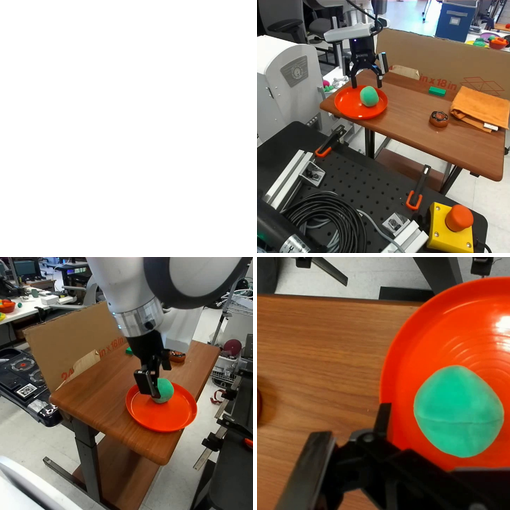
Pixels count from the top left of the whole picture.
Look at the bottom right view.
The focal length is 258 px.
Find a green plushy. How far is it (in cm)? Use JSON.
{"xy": [459, 411], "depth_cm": 17.4}
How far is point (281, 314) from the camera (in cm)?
29.1
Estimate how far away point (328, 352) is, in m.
0.275
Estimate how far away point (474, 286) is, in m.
0.213
